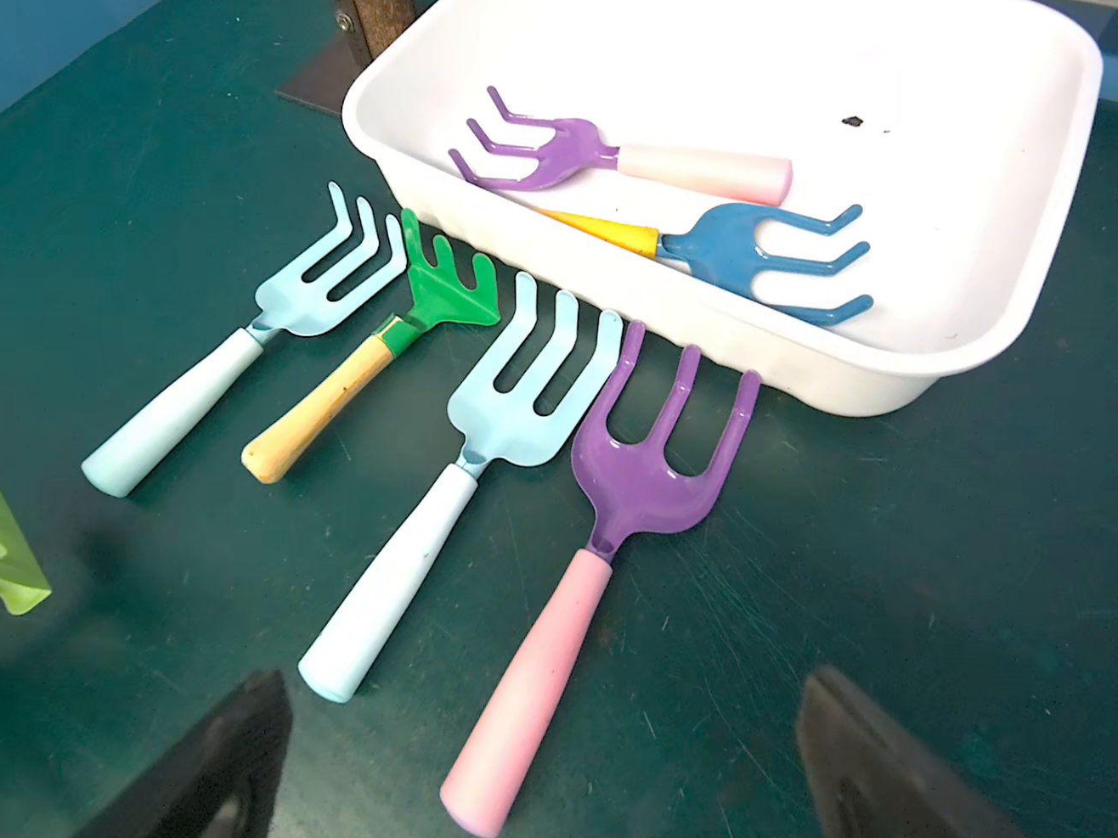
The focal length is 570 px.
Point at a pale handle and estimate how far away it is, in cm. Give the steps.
Location: (495, 758)
Endpoints: (501, 679), (557, 704)
Size in the image = sqrt((557 - 501)^2 + (704 - 679)^2) = 61 px
Physical size ≈ 2.4 cm
Distance = focal length * physical size / size in the image = 570 * 2.4 / 61 = 22.4 cm
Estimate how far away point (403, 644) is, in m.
0.261
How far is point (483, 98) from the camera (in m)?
0.409
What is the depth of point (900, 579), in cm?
25.3
